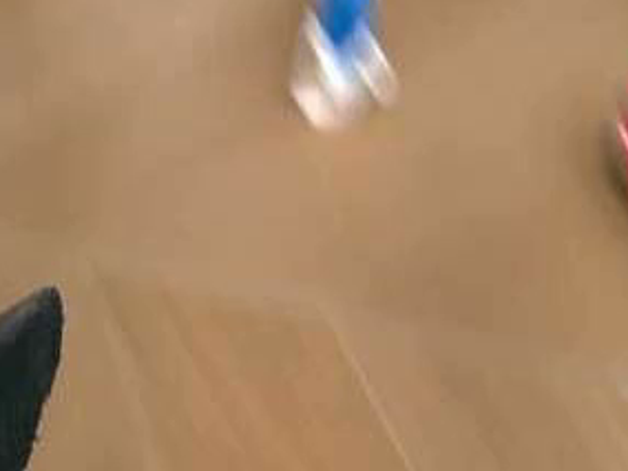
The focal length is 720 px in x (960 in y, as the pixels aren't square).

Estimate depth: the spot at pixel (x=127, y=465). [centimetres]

48.0 cm.

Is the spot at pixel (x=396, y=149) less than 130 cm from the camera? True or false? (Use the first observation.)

True.

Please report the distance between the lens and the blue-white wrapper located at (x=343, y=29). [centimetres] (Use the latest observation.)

61.4 cm.

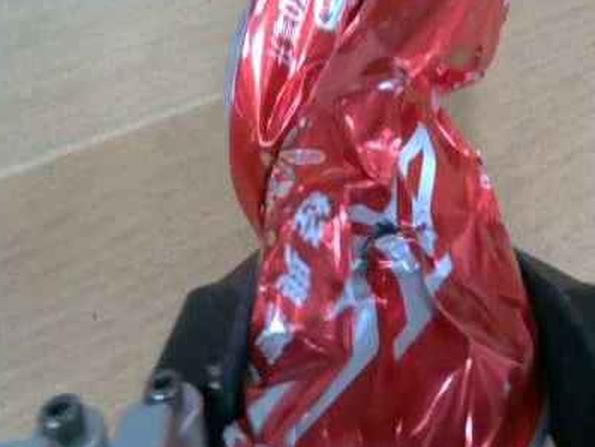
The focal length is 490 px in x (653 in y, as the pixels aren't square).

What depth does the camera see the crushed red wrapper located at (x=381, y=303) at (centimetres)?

9.3 cm.

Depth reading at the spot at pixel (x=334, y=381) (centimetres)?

9.1 cm.

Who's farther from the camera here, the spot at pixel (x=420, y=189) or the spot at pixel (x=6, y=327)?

The spot at pixel (x=6, y=327).

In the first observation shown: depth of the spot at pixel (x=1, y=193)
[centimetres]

63.6 cm.

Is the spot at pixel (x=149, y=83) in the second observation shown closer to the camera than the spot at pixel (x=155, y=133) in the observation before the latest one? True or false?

True.

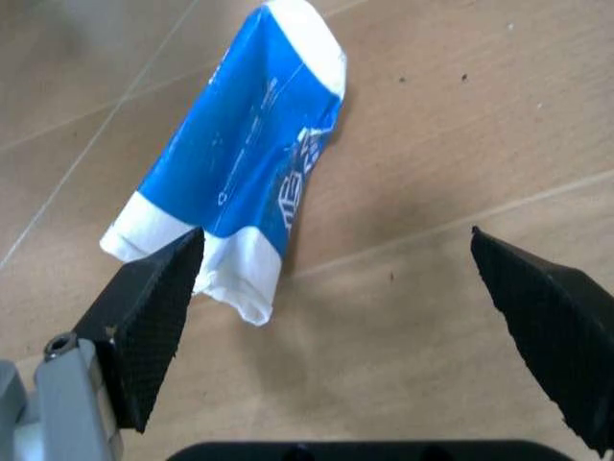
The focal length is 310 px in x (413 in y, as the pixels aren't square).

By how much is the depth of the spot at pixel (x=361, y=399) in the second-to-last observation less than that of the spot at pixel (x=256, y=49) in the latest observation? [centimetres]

4.7 cm.

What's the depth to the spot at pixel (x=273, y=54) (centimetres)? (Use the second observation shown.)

11.4 cm.

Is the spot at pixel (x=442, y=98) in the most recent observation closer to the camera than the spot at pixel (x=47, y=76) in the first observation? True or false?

True.

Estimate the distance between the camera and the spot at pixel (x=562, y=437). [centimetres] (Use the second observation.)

9.3 cm.

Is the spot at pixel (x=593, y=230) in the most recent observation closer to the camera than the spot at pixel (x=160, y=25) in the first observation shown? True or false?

True.

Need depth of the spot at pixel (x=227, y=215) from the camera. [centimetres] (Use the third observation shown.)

14.4 cm.

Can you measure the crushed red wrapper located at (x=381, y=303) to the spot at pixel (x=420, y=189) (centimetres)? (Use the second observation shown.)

2.0 cm.

